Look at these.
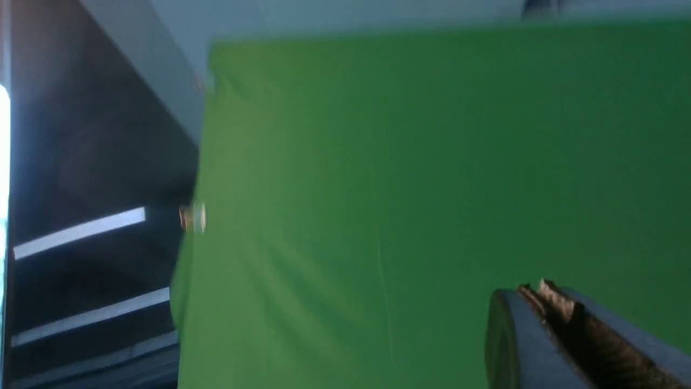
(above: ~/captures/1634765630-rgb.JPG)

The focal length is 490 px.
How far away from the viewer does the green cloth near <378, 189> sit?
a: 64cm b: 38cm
a: 64cm
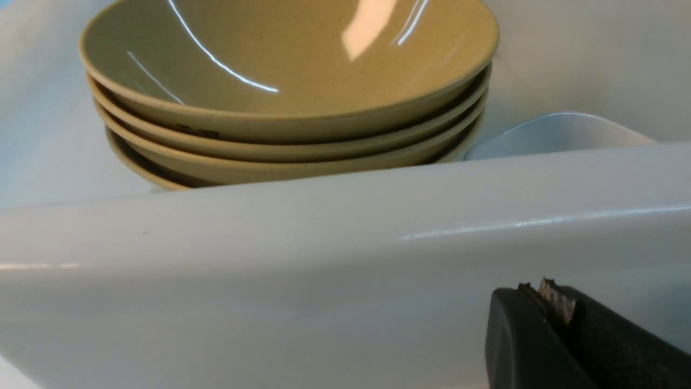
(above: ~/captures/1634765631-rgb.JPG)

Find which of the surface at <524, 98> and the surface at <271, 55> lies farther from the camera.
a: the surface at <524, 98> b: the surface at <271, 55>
a: the surface at <524, 98>
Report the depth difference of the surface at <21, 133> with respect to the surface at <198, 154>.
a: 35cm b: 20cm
b: 20cm
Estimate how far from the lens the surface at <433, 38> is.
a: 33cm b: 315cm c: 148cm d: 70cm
a: 33cm
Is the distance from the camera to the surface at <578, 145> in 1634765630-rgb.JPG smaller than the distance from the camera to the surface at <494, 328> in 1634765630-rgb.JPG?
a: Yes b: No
b: No
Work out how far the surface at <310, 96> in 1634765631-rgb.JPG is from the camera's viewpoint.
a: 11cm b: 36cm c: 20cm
b: 36cm
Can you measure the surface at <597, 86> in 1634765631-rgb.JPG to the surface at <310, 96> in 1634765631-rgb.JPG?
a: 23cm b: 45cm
a: 23cm
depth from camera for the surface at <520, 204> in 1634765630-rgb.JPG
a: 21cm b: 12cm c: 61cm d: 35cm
c: 61cm
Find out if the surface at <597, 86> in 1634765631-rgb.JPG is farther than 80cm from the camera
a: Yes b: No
b: No
